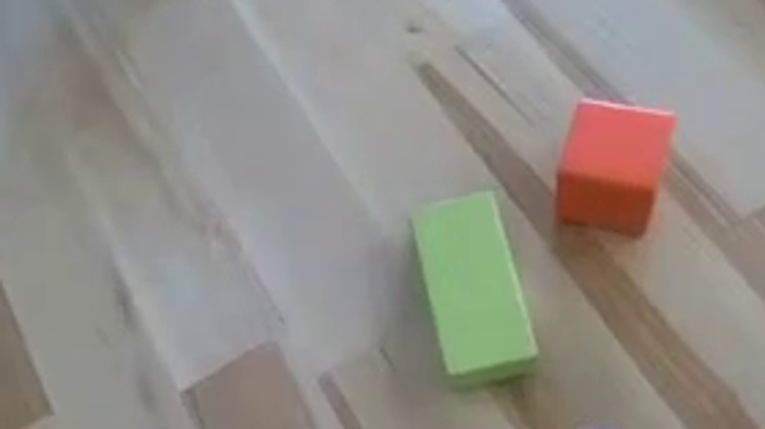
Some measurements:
I need the length of the yellow-green bar located at 471,291. -> 63 millimeters
Teleop here, how wide is the orange cube located at 613,162 so I can set the jaws? -> 31 millimeters
How much jaw opening does the yellow-green bar located at 471,291 require? -> 30 millimeters
How far do you reckon the yellow-green bar located at 471,291 is from the orange cube located at 613,162? -> 59 millimeters
